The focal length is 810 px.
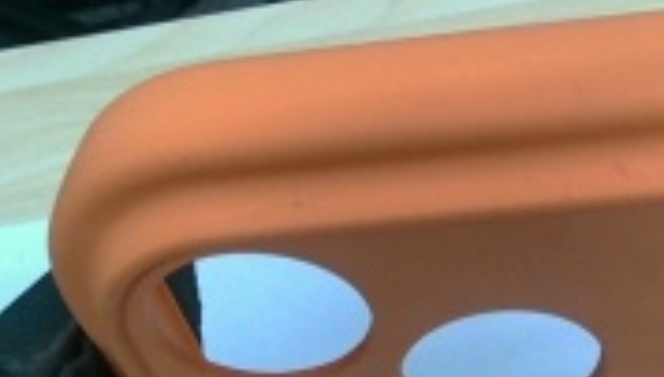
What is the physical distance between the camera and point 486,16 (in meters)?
0.299

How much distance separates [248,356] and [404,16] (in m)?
0.148

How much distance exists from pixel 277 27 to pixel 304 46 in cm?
1.4

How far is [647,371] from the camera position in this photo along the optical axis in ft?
0.218

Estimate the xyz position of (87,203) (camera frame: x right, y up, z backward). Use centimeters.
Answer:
(-1.7, -0.1, -6.0)

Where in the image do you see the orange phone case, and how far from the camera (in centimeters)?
(553, 300), 6.1 centimeters

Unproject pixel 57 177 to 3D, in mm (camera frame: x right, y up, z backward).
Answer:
(-92, 4, -294)

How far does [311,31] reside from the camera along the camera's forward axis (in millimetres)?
312

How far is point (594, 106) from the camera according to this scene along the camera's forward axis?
5.1 cm

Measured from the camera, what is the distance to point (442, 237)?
0.183 ft

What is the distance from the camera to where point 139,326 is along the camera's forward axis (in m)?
0.067

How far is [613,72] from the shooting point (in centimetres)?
5.2

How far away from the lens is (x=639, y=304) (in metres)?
0.060

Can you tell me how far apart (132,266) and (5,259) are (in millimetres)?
208

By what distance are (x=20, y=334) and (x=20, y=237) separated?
193 mm
